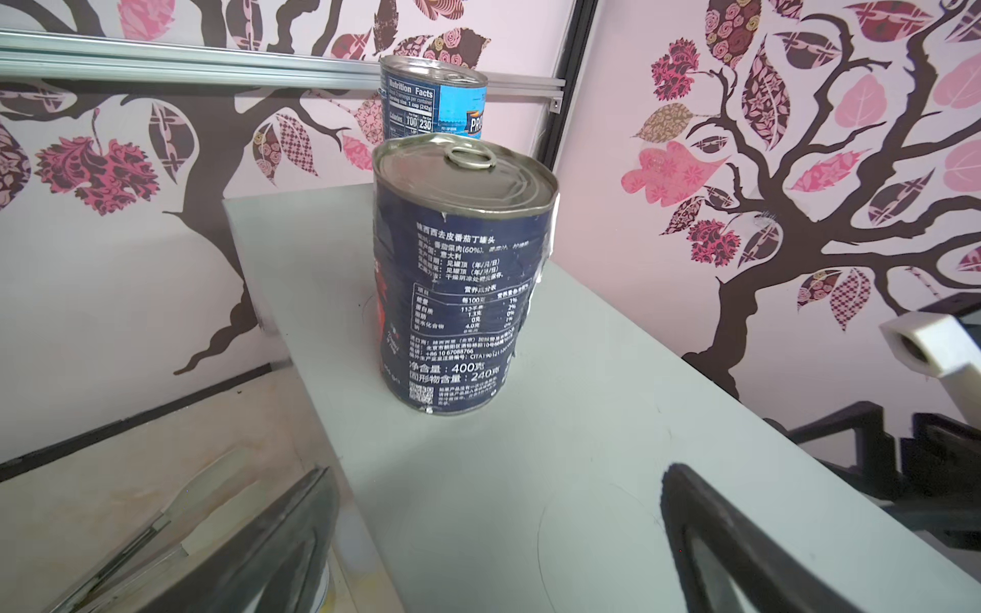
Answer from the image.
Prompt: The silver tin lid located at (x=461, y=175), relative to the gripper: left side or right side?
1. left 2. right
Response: 1

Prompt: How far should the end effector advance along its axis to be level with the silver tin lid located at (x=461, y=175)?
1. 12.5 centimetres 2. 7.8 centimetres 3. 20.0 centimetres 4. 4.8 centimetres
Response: 2

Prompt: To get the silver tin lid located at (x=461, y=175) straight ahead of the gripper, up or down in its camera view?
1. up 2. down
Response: 1

